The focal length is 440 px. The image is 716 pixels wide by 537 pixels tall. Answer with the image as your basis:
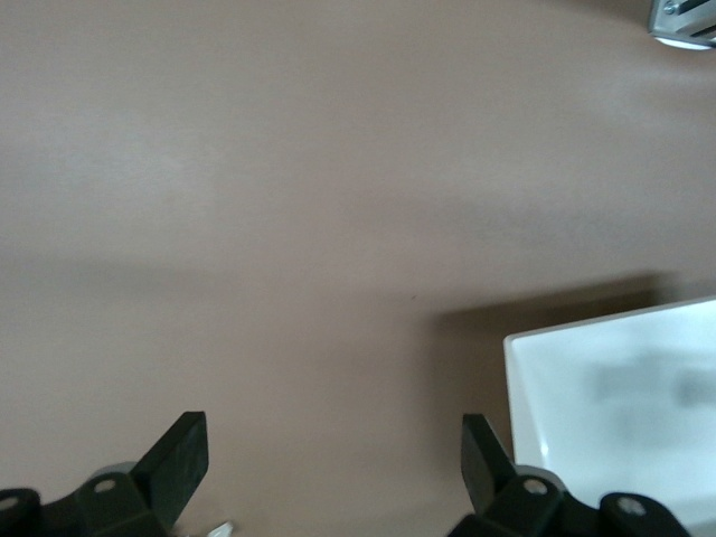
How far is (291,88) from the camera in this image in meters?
0.382

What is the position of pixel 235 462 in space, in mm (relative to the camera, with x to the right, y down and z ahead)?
(-129, 194, 443)

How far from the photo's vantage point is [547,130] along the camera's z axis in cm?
41.1

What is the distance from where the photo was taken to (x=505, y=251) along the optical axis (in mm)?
429

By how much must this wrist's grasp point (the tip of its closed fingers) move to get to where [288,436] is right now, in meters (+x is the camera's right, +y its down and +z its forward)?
(-0.065, 0.105, 0.279)

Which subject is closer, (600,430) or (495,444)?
(495,444)

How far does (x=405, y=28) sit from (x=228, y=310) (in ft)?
0.996

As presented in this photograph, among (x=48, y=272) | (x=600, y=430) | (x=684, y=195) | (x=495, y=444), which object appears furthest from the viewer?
(x=684, y=195)

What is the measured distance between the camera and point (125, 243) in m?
0.392

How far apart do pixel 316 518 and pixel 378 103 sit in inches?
16.87

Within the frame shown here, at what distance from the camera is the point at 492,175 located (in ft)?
1.357

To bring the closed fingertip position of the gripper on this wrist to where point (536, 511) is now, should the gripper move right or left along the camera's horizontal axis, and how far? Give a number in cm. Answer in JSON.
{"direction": "right", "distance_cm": 4.9}

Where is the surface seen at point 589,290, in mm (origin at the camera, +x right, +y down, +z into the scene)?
(235, 18, 445)

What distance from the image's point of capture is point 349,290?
42.1cm

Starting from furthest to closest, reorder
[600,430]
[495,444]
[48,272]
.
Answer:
[48,272] → [600,430] → [495,444]

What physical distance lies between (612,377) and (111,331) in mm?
450

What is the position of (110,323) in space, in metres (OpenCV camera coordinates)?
(-0.236, 0.048, 0.405)

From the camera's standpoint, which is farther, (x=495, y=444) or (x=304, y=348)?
(x=304, y=348)

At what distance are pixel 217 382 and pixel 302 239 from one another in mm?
164

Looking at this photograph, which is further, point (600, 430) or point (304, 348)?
point (304, 348)

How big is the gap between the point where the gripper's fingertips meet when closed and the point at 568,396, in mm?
253

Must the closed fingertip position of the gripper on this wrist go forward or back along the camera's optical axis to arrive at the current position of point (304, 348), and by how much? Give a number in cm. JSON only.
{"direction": "forward", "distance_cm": 26.3}

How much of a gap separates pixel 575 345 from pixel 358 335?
0.637 ft

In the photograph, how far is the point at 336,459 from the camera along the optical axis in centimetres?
45.3

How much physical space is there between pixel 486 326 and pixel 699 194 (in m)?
0.256

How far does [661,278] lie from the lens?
45.1 cm

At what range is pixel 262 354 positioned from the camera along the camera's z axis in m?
0.424
